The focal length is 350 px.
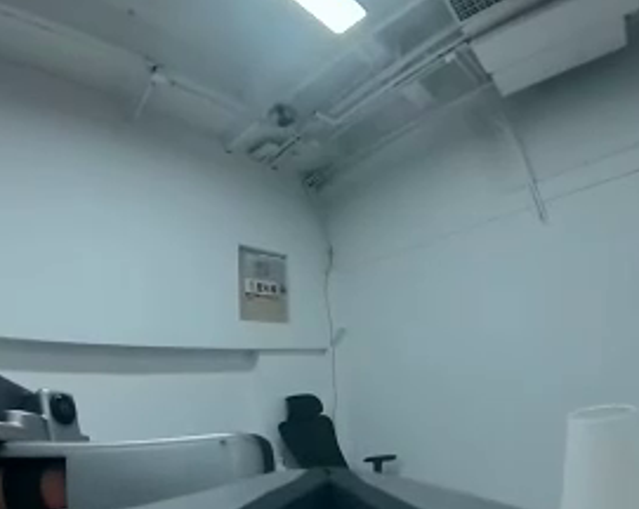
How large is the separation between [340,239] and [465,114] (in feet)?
4.49

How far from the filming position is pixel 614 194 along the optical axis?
159.5 centimetres

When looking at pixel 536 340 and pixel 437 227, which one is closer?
pixel 536 340

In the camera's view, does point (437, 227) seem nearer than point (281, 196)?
Yes

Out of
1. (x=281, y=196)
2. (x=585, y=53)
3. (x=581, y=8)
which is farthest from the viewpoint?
(x=281, y=196)

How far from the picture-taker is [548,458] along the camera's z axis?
61.02 inches

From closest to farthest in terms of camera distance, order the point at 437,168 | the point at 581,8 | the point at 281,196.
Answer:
the point at 581,8, the point at 437,168, the point at 281,196

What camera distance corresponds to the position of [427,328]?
2.25 metres

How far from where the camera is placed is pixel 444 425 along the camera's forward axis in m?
2.02

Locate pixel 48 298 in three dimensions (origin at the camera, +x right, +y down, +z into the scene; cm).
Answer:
(-136.2, 19.5, 154.2)

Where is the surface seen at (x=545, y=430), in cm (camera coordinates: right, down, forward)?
(124.6, 95.1, 160.2)

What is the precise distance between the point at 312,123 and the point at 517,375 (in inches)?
82.94

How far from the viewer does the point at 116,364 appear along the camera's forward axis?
1718 millimetres

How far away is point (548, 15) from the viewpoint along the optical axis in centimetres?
139.7

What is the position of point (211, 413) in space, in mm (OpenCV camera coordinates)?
(-669, 960, 1993)

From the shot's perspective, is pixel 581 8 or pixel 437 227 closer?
pixel 581 8

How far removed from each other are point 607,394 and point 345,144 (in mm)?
2510

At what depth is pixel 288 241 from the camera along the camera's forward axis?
2784 millimetres

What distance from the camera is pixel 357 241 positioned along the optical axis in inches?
111.66

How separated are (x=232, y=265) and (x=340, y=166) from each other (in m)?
1.26

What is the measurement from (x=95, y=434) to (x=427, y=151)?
274.2 centimetres

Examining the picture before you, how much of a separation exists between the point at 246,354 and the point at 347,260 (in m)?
1.12

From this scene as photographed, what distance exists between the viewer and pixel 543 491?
1508mm
